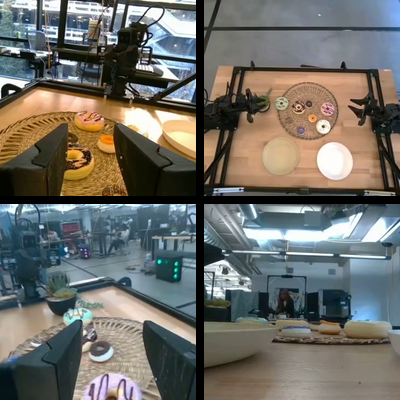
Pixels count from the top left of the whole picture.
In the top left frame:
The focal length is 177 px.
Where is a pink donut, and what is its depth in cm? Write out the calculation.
Position in the image: (89, 121)
Edges: (74, 119), (104, 123)
Apparent size = sqrt((104 - 74)**2 + (123 - 119)**2) = 30 px
Physical size ~ 8.6 cm
Depth = focal length * physical size / apparent size = 177 * 8.6 / 30 = 50.7 cm
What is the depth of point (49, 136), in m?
0.082
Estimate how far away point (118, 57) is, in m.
0.614
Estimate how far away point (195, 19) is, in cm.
289.9
